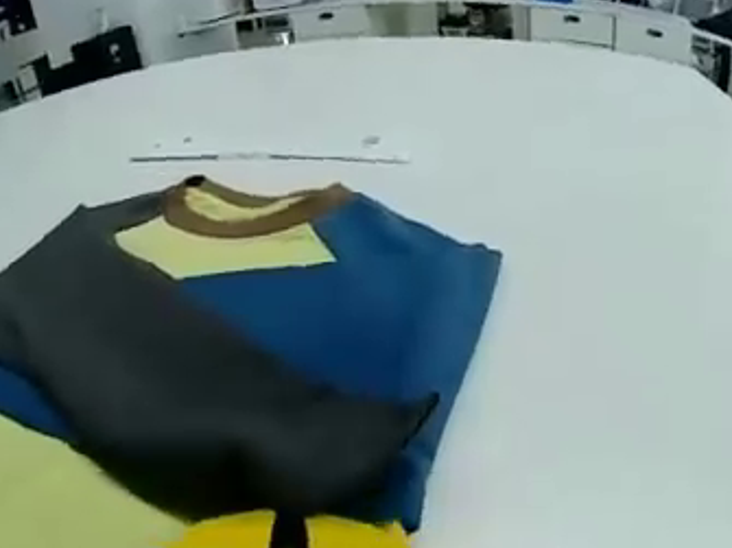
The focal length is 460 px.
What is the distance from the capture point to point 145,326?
208 millimetres

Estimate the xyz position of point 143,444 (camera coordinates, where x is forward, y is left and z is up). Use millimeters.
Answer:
(147, 81, -64)

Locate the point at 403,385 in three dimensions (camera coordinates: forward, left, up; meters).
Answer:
(0.164, -0.014, -0.040)

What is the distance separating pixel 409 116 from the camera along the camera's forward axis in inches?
17.00

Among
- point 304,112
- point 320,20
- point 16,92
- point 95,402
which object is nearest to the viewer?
point 95,402

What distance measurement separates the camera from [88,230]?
302 mm

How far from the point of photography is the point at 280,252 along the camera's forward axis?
0.830 ft

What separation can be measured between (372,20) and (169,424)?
7.614 ft

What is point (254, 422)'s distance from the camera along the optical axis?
5.42 inches

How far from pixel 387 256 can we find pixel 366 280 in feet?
0.077

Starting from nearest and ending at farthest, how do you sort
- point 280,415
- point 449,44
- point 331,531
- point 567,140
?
1. point 331,531
2. point 280,415
3. point 567,140
4. point 449,44

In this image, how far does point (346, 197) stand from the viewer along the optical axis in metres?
0.290

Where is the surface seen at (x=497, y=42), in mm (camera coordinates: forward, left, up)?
(757, -259, 426)

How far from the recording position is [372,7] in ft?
6.701

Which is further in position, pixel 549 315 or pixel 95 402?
pixel 549 315

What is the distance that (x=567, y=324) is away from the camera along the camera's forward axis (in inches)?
7.76

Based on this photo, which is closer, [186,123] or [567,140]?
[567,140]

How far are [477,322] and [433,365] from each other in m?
0.035

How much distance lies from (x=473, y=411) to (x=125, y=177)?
38.6cm

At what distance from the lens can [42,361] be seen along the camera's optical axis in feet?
0.621

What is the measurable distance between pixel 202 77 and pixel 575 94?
64.4 cm

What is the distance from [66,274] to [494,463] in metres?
0.272

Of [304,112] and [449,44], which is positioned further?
[449,44]
